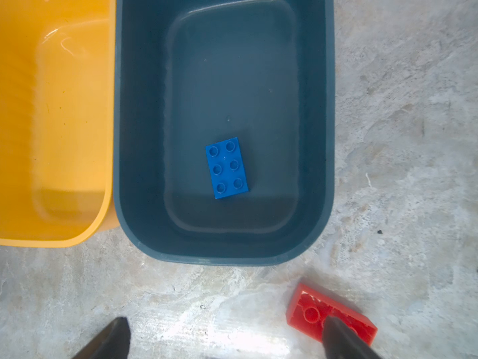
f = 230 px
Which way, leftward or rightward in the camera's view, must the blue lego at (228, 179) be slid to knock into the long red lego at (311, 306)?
Rightward.
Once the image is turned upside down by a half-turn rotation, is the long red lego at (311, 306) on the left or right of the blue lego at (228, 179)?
Left.
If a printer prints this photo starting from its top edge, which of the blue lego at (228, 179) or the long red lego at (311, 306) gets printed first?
The blue lego.
